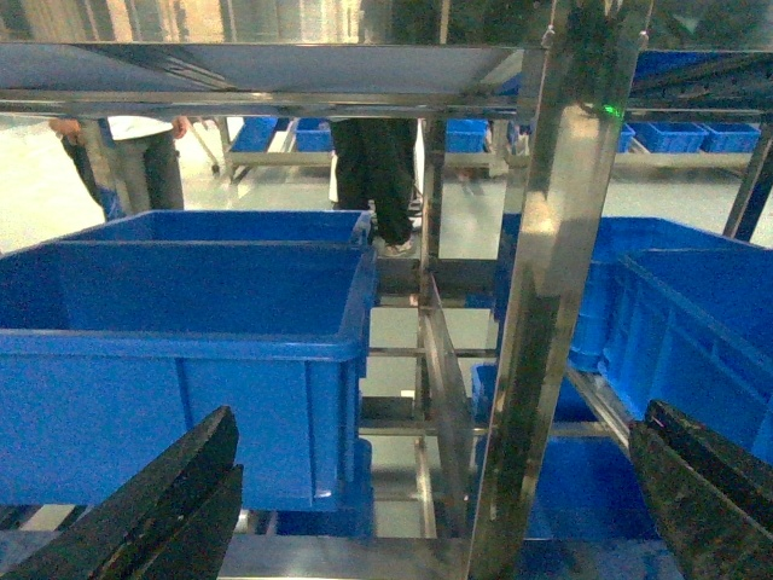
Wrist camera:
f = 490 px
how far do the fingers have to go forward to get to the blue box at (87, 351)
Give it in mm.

217mm

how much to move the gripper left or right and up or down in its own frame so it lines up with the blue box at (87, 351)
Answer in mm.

236mm left, 144mm down

